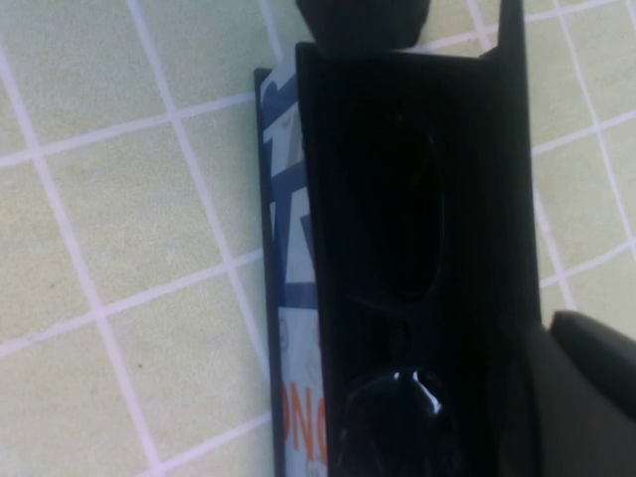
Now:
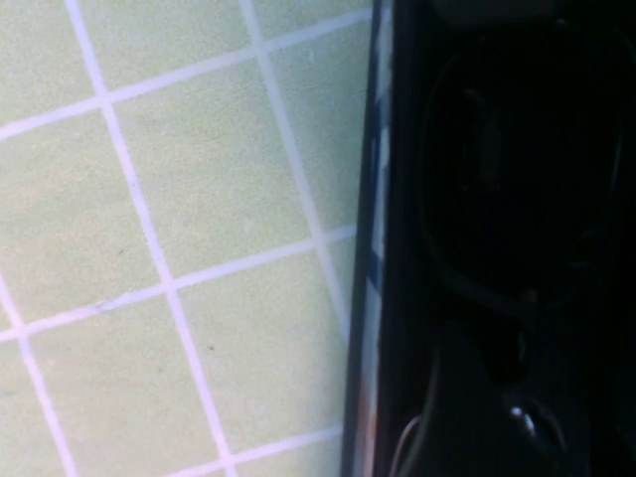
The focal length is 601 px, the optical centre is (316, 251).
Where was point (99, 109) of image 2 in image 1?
[31, 161]
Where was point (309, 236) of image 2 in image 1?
[221, 261]
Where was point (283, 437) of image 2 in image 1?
[208, 438]
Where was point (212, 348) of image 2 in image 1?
[140, 366]
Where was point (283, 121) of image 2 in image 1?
[195, 172]
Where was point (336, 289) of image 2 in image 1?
[245, 304]
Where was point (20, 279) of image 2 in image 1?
out of view
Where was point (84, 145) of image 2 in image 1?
[17, 191]
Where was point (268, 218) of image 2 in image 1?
[187, 249]
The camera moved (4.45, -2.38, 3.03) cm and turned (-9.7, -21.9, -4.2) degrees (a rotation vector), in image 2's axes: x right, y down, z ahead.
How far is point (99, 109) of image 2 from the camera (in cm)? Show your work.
Match in image 1: (31, 161)
Lens distortion: small
Corrected for the turn = (31, 161) rotated by (9.7, 21.9, 4.2) degrees = (284, 55)
Shift in x = 284 - 99 = 185 px
Pixels from centre = 284 - 316 = -32 px
Depth = (focal length · move right - pixels from centre · move ahead) / shift = (601 · 4.45 - (-32) · 3.03) / 185 = (2674.45 - (-96.96)) / 185 = 2771.41 / 185 = 15.0 cm
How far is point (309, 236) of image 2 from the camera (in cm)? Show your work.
Match in image 1: (221, 261)
Lens distortion: small
Corrected for the turn = (221, 261) rotated by (9.7, 21.9, 4.2) degrees = (458, 158)
Shift in x = 458 - 309 = 149 px
Pixels from centre = 458 - 316 = 142 px
Depth = (focal length · move right - pixels from centre · move ahead) / shift = (601 · 4.45 - 142 · 3.03) / 149 = (2674.45 - 430.26) / 149 = 2244.19 / 149 = 15.1 cm
